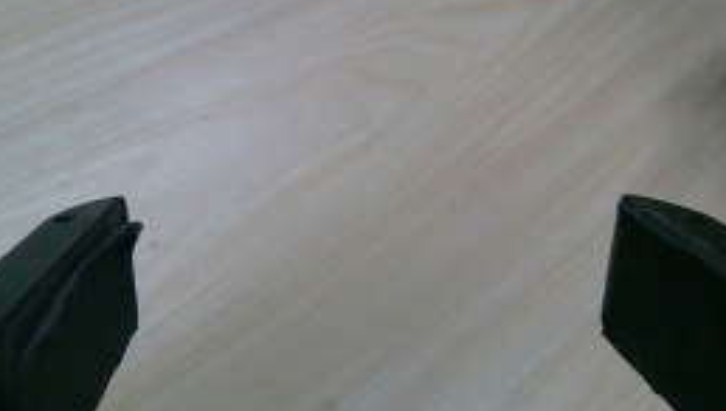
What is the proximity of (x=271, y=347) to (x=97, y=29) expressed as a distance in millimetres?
131

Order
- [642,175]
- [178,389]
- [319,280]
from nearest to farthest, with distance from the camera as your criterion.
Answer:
[178,389] < [319,280] < [642,175]

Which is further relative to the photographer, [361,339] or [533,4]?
[533,4]

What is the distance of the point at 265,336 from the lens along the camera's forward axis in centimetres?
21.7

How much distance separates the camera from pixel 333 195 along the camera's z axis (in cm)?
23.8

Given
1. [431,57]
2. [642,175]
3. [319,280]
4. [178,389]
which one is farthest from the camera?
[642,175]

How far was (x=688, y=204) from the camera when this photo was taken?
31.5 cm

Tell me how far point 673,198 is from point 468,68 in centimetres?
12.4

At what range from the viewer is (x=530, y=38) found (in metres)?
0.295

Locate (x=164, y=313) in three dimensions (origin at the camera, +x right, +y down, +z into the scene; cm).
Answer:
(-6.8, 3.7, 20.4)

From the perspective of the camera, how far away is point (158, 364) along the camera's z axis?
0.201m

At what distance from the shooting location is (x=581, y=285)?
278mm

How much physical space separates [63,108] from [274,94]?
7.7 centimetres

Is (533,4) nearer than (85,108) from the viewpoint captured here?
No

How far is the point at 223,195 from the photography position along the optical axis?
22.0 cm

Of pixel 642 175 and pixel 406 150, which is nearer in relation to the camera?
pixel 406 150

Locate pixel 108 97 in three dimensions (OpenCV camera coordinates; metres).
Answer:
(-0.091, -0.039, 0.210)

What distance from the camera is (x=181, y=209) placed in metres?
0.213

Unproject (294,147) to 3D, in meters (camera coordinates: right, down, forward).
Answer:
(-0.027, -0.022, 0.235)

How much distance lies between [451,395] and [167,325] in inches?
4.44

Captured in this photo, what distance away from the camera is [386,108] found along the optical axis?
10.04 inches

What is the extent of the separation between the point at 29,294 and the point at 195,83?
0.551 ft

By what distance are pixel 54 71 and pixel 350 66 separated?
0.113 m
